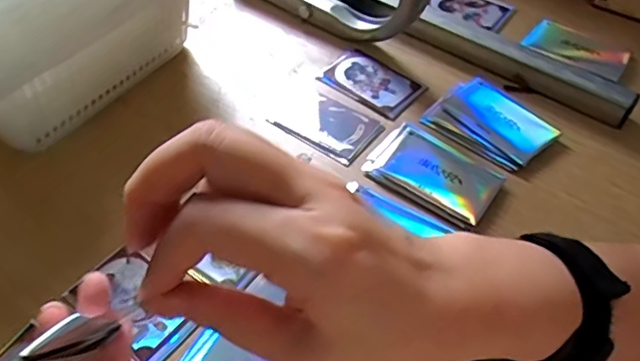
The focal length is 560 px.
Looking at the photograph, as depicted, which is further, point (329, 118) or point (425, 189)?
point (329, 118)

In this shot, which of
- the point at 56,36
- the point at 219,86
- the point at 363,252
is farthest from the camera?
the point at 219,86

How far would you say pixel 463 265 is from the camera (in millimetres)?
224

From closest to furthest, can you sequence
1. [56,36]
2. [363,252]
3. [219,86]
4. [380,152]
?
1. [363,252]
2. [56,36]
3. [380,152]
4. [219,86]

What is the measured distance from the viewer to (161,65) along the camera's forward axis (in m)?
0.558

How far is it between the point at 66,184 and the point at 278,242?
0.362 metres

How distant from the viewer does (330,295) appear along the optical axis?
17.2 centimetres

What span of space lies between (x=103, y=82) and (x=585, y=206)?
426 mm

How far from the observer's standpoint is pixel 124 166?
480mm

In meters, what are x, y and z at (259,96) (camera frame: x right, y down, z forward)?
(-0.058, -0.081, 0.534)

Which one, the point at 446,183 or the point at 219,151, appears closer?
the point at 219,151

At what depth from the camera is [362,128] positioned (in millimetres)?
504

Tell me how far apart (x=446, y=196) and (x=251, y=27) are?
0.304 m

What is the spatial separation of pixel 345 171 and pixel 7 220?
0.909 feet

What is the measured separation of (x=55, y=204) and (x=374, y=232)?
0.360m

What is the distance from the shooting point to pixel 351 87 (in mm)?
538

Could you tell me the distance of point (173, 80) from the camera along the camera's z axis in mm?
554

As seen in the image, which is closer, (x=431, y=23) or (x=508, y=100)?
(x=508, y=100)

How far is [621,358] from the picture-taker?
0.961 feet

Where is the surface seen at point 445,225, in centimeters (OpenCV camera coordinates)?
(9.7, 3.5, 43.1)

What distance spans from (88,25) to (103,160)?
114mm

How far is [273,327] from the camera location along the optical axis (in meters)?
0.187

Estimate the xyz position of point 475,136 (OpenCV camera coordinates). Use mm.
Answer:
(137, -38, 489)
